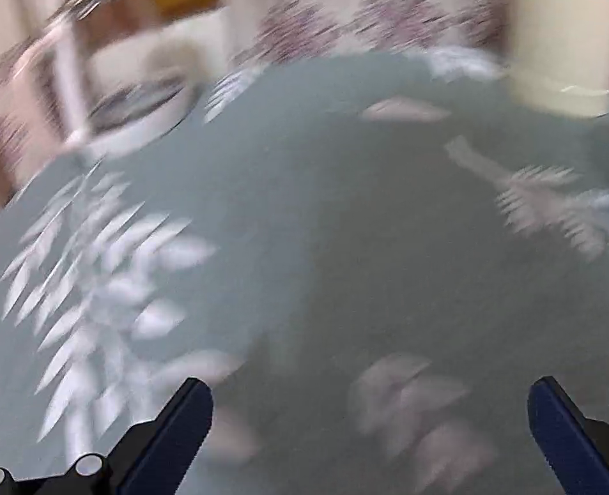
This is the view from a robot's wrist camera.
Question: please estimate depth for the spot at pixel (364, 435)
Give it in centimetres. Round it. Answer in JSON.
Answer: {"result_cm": 14}

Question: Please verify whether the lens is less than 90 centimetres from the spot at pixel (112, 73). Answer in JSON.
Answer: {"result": true}

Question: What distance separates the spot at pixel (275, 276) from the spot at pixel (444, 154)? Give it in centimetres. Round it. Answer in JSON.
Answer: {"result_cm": 16}

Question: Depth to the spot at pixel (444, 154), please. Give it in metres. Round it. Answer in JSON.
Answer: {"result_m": 0.27}

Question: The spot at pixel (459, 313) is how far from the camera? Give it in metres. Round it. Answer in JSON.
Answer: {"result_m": 0.17}

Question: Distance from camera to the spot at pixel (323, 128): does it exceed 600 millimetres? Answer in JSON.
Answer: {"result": false}

